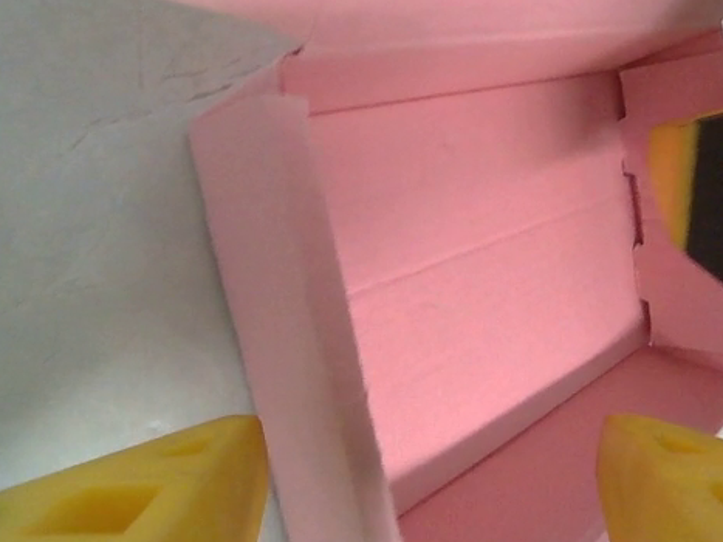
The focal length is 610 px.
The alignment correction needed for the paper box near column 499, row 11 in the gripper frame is 1.3cm right and 5.8cm up.
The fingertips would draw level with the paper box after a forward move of 4.8cm.
